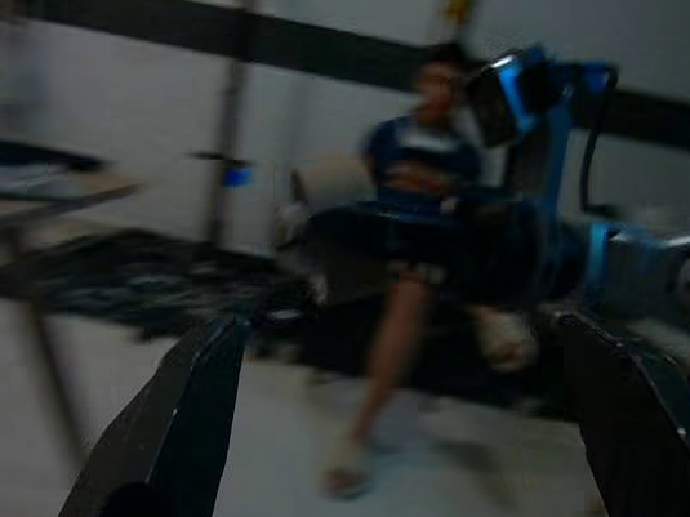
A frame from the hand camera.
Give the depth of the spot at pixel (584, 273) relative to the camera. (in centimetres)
about 27.6 cm

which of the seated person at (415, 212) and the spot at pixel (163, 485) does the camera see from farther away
the seated person at (415, 212)

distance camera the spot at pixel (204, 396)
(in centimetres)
about 8.3 cm

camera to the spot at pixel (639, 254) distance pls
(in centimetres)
about 27.8 cm

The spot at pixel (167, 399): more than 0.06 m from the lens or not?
yes

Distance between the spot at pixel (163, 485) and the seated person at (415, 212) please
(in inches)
about 8.0 in

